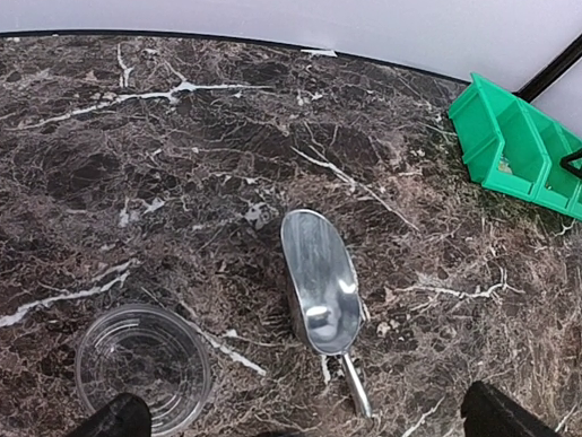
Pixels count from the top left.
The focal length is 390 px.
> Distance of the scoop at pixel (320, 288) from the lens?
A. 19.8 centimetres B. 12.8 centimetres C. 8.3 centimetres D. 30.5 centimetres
D
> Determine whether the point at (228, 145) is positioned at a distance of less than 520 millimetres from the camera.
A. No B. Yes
B
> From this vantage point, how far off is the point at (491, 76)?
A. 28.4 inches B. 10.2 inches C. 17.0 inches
A
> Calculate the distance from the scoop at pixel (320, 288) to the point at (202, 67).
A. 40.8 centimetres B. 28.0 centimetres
B
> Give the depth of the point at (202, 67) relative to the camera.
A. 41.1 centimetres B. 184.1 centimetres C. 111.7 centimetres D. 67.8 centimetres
A
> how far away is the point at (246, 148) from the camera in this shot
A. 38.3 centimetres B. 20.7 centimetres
A
